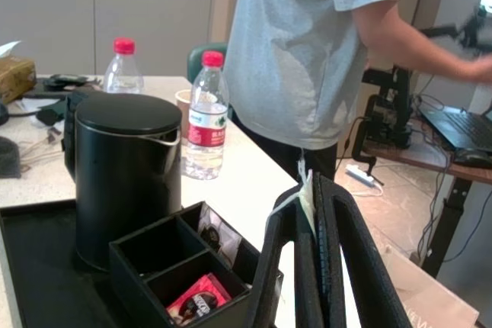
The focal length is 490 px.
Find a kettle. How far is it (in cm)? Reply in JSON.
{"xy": [120, 144], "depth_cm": 52.5}
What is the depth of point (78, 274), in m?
0.591
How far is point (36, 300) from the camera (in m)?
0.543
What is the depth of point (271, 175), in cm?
89.9
